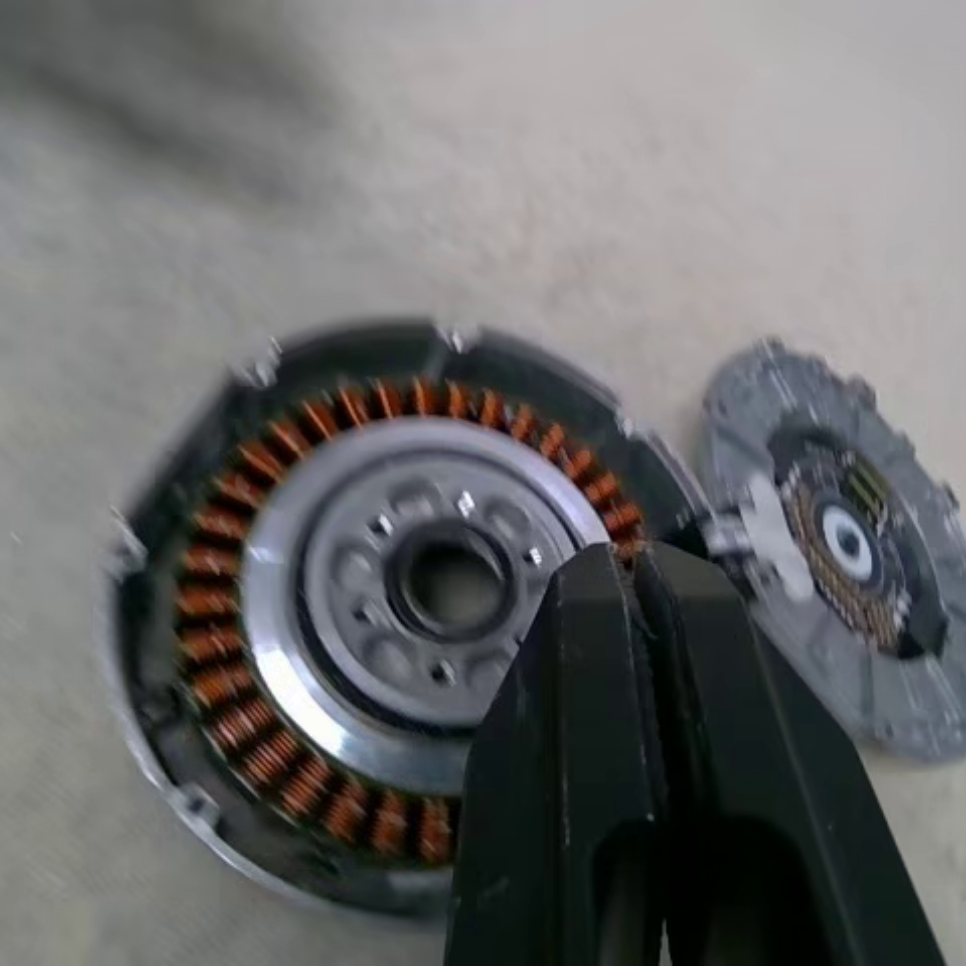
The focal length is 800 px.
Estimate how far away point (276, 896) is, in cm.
11.4
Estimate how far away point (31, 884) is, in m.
0.10
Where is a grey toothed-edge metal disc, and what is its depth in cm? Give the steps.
Pixel: (896, 638)
Edges: (762, 342), (940, 759)
Size in the image = √((940 − 762)² + (759 − 342)²) = 453 px
Physical size ≈ 8.9 cm
Depth = focal length × physical size / size in the image = 800 × 8.9 / 453 = 15.7 cm
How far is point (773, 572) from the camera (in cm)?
13.6
